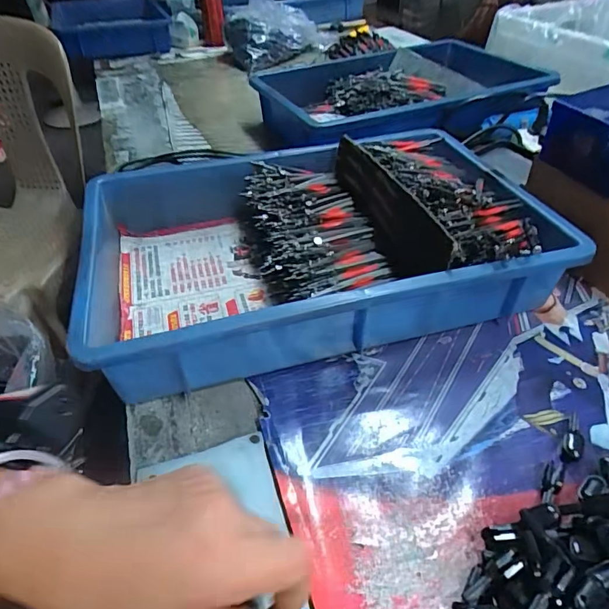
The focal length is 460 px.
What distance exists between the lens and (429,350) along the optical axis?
418 millimetres

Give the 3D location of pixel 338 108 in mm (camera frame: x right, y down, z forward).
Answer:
(61, -349, 831)

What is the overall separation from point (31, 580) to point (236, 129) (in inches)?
31.54

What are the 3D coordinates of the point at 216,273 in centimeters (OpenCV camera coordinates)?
(-9.7, -3.4, 50.7)

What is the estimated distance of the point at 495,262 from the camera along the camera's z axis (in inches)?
15.02

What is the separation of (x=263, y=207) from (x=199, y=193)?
95 millimetres

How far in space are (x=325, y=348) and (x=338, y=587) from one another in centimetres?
18.2

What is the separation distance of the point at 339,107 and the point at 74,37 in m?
0.981

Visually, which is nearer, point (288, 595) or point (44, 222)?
point (288, 595)

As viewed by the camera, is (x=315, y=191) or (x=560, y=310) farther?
(x=315, y=191)

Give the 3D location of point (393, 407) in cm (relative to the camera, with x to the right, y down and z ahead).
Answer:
(7.3, 8.5, 37.6)

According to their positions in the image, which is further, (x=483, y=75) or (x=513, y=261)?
(x=483, y=75)

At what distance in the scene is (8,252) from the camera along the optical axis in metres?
1.081

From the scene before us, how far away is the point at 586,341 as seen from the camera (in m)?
0.421

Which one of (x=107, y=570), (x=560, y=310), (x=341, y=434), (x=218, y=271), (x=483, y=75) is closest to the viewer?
(x=107, y=570)

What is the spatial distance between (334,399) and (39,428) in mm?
213

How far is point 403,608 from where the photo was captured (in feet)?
0.868

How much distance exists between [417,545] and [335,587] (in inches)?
2.32

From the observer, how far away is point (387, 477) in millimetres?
328

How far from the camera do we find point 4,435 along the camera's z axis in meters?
0.247

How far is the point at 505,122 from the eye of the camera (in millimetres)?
687

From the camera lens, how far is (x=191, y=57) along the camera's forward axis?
1.281 meters

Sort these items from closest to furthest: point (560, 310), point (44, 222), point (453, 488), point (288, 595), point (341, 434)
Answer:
point (288, 595), point (453, 488), point (341, 434), point (560, 310), point (44, 222)
